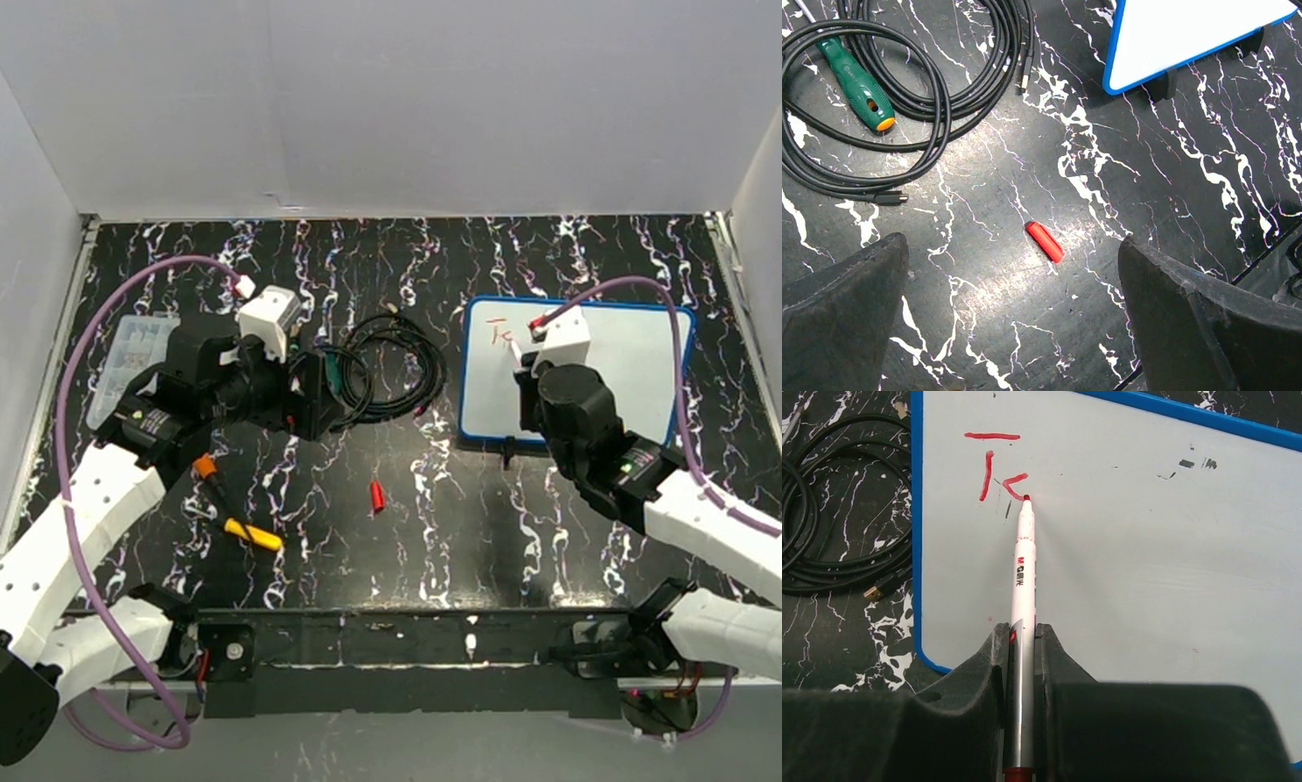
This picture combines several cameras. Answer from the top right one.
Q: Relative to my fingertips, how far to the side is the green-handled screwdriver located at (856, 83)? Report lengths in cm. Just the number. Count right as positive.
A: -12.3
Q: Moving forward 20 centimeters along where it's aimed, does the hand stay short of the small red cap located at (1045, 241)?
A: No
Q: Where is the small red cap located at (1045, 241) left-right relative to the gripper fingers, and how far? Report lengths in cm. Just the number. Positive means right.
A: 2.7
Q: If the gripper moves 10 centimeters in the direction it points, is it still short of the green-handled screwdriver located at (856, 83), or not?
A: Yes
